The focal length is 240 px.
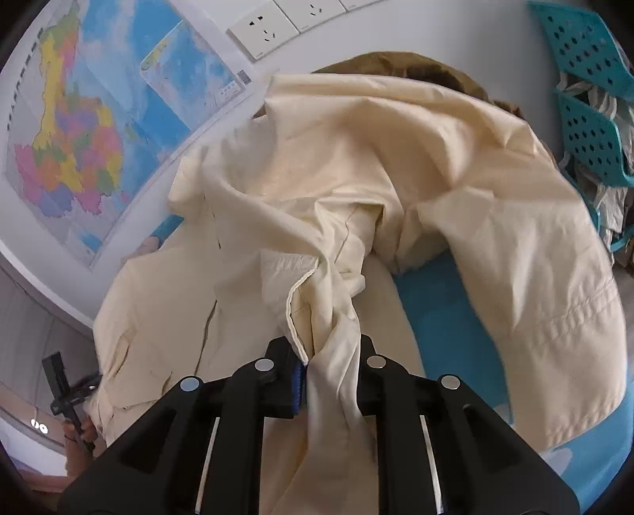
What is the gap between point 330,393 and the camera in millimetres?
72

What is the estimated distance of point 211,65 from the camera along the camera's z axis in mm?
295

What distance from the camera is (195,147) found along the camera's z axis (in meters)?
0.399

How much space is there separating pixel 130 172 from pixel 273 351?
57.2 centimetres

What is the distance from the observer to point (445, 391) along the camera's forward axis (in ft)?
0.196

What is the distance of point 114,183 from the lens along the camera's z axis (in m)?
0.427

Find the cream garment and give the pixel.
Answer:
(356, 190)

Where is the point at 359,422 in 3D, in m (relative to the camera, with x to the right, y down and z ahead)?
(0.014, 0.053, 0.065)

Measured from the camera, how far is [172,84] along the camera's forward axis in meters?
0.305

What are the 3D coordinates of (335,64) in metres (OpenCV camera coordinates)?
(0.030, -0.304, 0.299)

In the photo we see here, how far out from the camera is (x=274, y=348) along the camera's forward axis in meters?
0.089

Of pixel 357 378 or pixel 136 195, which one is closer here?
pixel 357 378

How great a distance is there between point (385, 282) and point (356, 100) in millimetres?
118

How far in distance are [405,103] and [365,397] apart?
0.488 feet

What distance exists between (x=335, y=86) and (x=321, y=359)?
0.143 meters

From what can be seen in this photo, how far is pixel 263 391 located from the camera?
69mm

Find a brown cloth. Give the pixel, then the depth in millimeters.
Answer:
(396, 65), 251 millimeters

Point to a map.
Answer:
(79,138)

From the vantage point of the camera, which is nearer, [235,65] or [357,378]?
[357,378]

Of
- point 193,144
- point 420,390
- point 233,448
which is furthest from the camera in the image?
point 193,144
